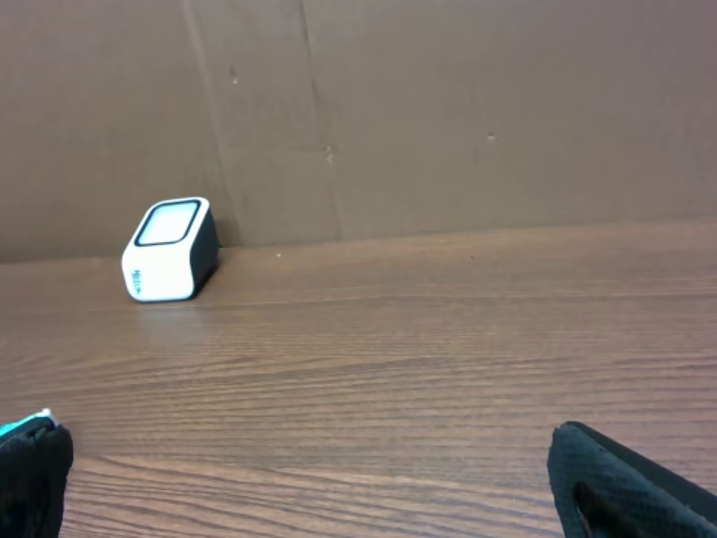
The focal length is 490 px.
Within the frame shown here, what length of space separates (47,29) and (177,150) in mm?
223

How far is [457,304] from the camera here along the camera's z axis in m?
0.47

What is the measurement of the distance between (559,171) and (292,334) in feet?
1.16

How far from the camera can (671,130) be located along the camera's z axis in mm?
531

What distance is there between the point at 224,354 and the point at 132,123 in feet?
1.25

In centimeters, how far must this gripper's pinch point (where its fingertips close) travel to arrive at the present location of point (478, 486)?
23.2

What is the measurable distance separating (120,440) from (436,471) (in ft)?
0.79

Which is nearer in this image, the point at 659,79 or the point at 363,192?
the point at 659,79

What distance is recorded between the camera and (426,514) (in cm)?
27.9

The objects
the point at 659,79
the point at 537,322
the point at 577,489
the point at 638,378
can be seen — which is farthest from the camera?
the point at 659,79

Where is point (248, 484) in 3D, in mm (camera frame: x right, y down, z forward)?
(-72, 141, 311)

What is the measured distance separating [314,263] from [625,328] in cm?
33.3

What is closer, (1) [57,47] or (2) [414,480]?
(2) [414,480]

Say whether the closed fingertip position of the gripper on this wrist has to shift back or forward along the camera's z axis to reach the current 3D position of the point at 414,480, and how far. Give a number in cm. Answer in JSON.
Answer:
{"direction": "forward", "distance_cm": 20.6}

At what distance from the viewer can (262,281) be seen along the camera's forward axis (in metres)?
0.57

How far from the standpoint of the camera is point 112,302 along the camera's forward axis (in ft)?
1.91

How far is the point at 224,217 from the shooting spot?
0.67 m

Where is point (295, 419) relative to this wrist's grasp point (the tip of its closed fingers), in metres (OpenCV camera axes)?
(-0.040, 0.078, 0.266)

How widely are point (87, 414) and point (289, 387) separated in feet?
0.58

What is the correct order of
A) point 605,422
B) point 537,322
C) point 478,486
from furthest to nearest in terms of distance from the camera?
point 537,322 → point 605,422 → point 478,486

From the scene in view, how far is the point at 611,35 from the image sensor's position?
19.62 inches

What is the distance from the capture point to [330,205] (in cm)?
63.6

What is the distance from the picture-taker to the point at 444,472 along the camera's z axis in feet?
0.99

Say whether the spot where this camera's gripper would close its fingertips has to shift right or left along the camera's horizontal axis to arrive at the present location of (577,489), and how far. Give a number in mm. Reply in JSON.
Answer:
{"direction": "right", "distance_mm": 47}

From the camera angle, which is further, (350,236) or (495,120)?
(350,236)

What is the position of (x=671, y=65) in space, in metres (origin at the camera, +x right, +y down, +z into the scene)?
(0.309, -0.203, 0.504)

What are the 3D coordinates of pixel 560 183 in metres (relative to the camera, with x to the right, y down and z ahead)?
(0.231, -0.099, 0.574)
